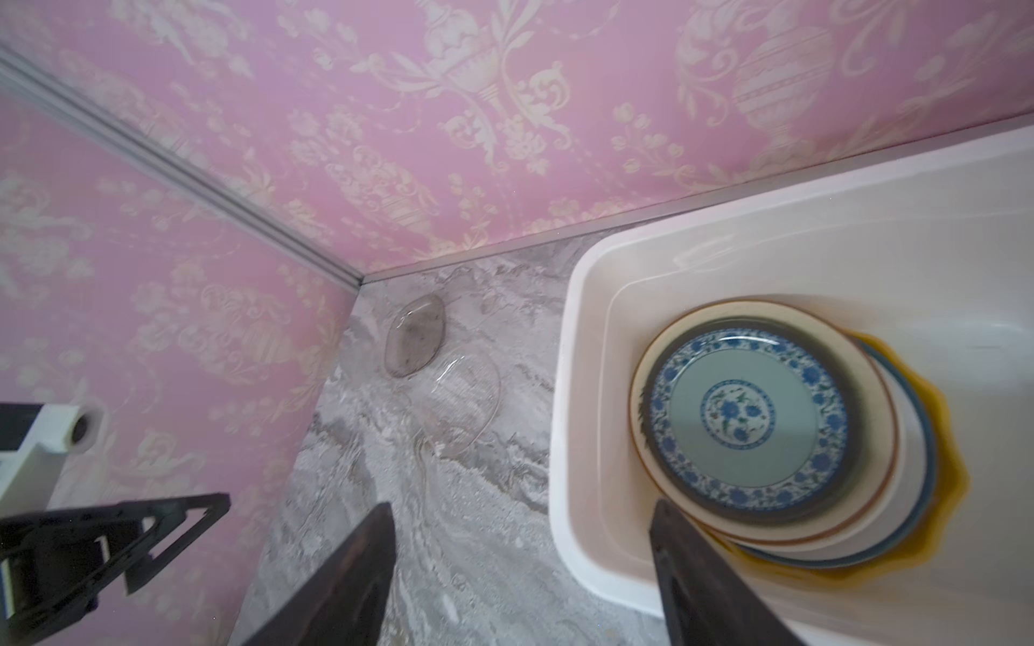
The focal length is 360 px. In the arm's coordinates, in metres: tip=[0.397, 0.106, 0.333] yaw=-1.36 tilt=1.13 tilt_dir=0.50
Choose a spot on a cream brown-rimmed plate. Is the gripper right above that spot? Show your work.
Cream brown-rimmed plate: at (878, 448)
Where the gripper would land: (705, 552)
Error right in the picture: about 0.131 m
Error up in the picture: about 0.050 m
Picture right, in the arm's axes = (cos(yaw), sin(yaw)) = (cos(-1.36), sin(-1.36)) = (0.209, -0.978)
Picture up, in the arm's axes = (-sin(yaw), cos(yaw)) = (0.978, 0.209)
Move = error right * picture right + error up * picture up = 0.131 * (0.209, -0.978) + 0.050 * (0.978, 0.209) = (0.076, -0.118) m
Goal = tip + move = (0.397, 0.106) + (0.076, -0.118) = (0.473, -0.012) m
Distance to move = sqrt(0.076^2 + (-0.118)^2) = 0.140 m
Lined up (within 0.02 m)? 0.140 >= 0.02, so no
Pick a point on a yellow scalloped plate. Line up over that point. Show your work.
Yellow scalloped plate: at (950, 442)
Where the gripper would land: (705, 552)
Error right in the picture: about 0.175 m
Error up in the picture: about 0.054 m
Picture right, in the arm's axes = (cos(yaw), sin(yaw)) = (cos(-1.36), sin(-1.36)) = (0.209, -0.978)
Picture up, in the arm's axes = (-sin(yaw), cos(yaw)) = (0.978, 0.209)
Move = error right * picture right + error up * picture up = 0.175 * (0.209, -0.978) + 0.054 * (0.978, 0.209) = (0.089, -0.160) m
Goal = tip + move = (0.397, 0.106) + (0.089, -0.160) = (0.486, -0.054) m
Distance to move = sqrt(0.089^2 + (-0.160)^2) = 0.183 m
Lined up already (within 0.02 m)? 0.183 >= 0.02, so no
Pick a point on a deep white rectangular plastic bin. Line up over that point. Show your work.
Deep white rectangular plastic bin: at (565, 448)
Where the gripper would land: (705, 552)
Error right in the picture: about -0.047 m
Error up in the picture: about 0.053 m
Picture right, in the arm's axes = (cos(yaw), sin(yaw)) = (cos(-1.36), sin(-1.36)) = (0.209, -0.978)
Picture up, in the arm's axes = (-sin(yaw), cos(yaw)) = (0.978, 0.209)
Move = error right * picture right + error up * picture up = -0.047 * (0.209, -0.978) + 0.053 * (0.978, 0.209) = (0.042, 0.057) m
Goal = tip + move = (0.397, 0.106) + (0.042, 0.057) = (0.439, 0.163) m
Distance to move = sqrt(0.042^2 + 0.057^2) = 0.071 m
Lined up already (within 0.02 m)? 0.071 >= 0.02, so no
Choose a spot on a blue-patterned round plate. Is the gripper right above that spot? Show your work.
Blue-patterned round plate: at (743, 414)
Where the gripper would land: (705, 552)
Error right in the picture: about 0.063 m
Error up in the picture: about 0.089 m
Picture right, in the arm's axes = (cos(yaw), sin(yaw)) = (cos(-1.36), sin(-1.36)) = (0.209, -0.978)
Picture up, in the arm's axes = (-sin(yaw), cos(yaw)) = (0.978, 0.209)
Move = error right * picture right + error up * picture up = 0.063 * (0.209, -0.978) + 0.089 * (0.978, 0.209) = (0.100, -0.043) m
Goal = tip + move = (0.397, 0.106) + (0.100, -0.043) = (0.497, 0.063) m
Distance to move = sqrt(0.100^2 + (-0.043)^2) = 0.109 m
Lined up (within 0.02 m)? 0.109 >= 0.02, so no
